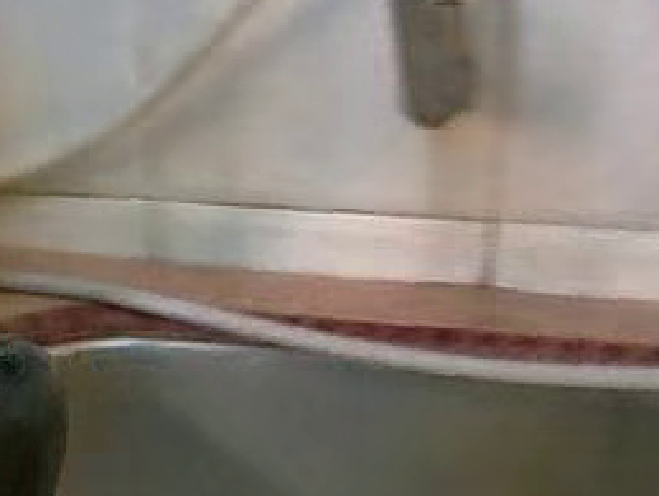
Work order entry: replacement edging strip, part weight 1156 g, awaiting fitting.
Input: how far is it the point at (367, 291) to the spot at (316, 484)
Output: Roughly 10.7 cm
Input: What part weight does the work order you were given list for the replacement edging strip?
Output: The work order lists a part weight of 1156 g.
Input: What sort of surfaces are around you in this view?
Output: There is a pale upright surface with a white strip along its base, a brownish band below that, and a smooth grey surface nearest the bottom.
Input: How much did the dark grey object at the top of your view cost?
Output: I can't tell what it cost from a photo.
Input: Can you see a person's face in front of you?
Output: No, there is no face in view.
